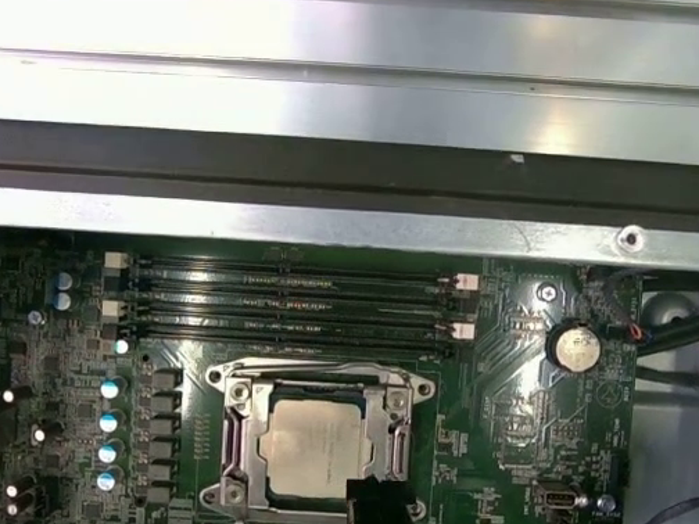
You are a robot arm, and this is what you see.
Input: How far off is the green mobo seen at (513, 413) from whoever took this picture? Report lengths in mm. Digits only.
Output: 249
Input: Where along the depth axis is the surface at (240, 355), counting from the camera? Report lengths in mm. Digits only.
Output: 248
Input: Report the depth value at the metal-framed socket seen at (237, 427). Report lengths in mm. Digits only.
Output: 243
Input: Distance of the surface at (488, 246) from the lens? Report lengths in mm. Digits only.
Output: 99
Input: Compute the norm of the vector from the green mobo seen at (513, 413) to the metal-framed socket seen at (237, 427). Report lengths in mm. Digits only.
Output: 126
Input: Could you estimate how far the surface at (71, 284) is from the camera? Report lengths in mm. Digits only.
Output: 246
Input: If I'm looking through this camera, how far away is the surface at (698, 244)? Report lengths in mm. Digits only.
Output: 99
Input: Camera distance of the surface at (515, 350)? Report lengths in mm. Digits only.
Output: 250
